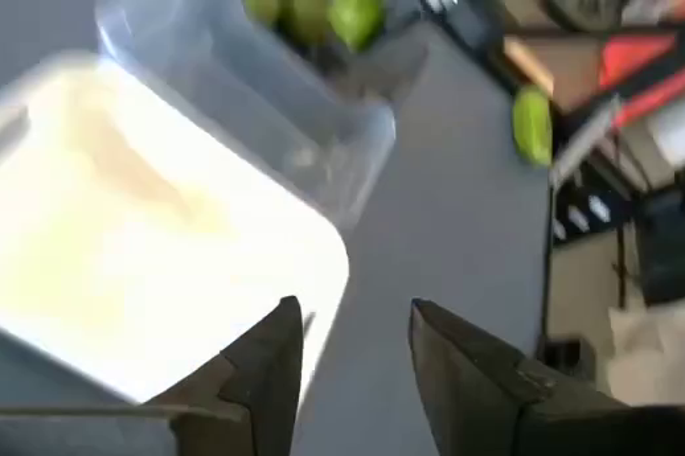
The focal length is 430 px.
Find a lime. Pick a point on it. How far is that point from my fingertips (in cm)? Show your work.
Where the fingertips would meet: at (358, 317), depth ≈ 11.0 cm
Lime: at (355, 27), depth ≈ 34.4 cm
Ahead = object depth - fingertip depth = 34.4 - 11.0 = 23.4 cm
Right of the fingertips ≈ 1.9 cm
Down from the fingertips ≈ -19.3 cm
Straight-line distance = √(ahead² + right² + down²) = √(23.4² + 1.9² + (-19.3)²) = 30.4 cm
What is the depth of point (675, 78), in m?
0.588
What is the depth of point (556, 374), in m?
0.067
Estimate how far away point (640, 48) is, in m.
0.631
